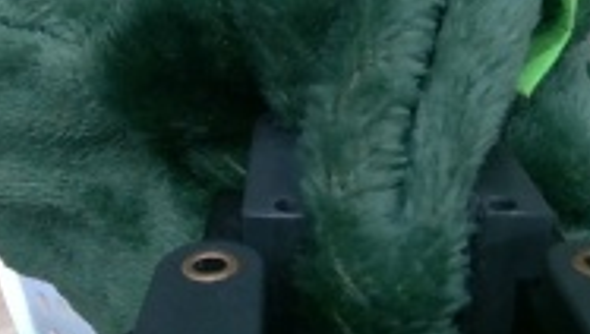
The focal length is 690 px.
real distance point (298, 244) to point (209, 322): 0.7 in
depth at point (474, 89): 2.9 in
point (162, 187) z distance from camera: 4.4 in
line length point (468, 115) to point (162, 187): 2.2 in
